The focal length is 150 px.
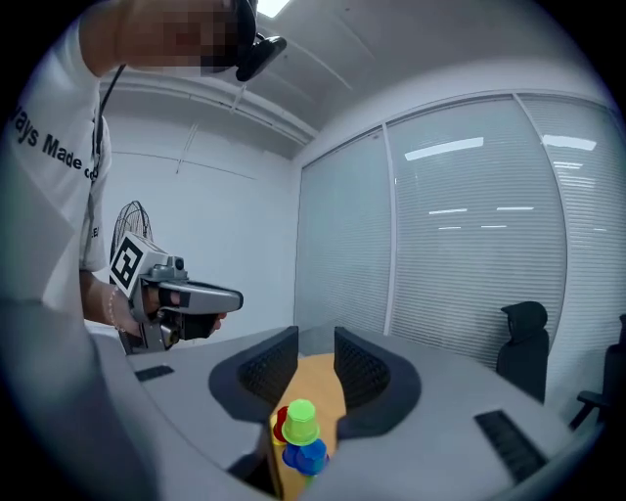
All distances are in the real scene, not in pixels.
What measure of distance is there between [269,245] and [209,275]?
2.375 ft

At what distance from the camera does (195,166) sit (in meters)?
1.156

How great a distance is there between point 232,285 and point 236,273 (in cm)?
13.1

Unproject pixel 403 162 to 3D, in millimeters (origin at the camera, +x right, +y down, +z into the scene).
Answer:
(627, -638, 849)

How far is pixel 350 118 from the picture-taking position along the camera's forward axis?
1169mm

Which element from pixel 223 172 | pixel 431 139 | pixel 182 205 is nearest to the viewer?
pixel 431 139

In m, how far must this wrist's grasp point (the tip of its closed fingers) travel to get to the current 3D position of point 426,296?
0.950

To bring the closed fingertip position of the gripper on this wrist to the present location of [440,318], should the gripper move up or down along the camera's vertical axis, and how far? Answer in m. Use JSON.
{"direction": "down", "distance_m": 0.327}

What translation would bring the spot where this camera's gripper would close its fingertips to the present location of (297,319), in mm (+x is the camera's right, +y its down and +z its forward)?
(-190, 729, 1544)

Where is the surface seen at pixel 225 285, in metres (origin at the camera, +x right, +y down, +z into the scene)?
(-0.924, 0.330, 1.376)

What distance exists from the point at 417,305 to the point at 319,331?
3.146 feet

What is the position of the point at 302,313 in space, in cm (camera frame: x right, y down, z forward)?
(-13.2, 67.7, 158.3)

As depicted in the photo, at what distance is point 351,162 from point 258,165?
1.138 m

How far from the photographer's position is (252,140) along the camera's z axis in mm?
1539

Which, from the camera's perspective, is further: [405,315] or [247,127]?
[247,127]

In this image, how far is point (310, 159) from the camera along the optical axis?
1564mm

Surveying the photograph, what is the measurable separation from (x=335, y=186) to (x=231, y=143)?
1364mm

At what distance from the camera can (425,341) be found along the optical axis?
0.702m

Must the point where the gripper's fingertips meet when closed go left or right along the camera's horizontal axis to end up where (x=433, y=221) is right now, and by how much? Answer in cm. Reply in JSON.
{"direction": "right", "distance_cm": 71.8}

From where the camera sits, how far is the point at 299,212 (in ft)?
5.599

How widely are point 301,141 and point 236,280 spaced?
184.8 centimetres

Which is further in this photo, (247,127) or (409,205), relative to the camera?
(247,127)

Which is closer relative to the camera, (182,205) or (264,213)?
(182,205)

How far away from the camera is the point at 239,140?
4.696ft

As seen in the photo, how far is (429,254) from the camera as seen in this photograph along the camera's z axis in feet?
2.437

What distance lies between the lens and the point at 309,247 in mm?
1544

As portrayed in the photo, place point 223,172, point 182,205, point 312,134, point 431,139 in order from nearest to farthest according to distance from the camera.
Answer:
point 431,139 < point 182,205 < point 223,172 < point 312,134
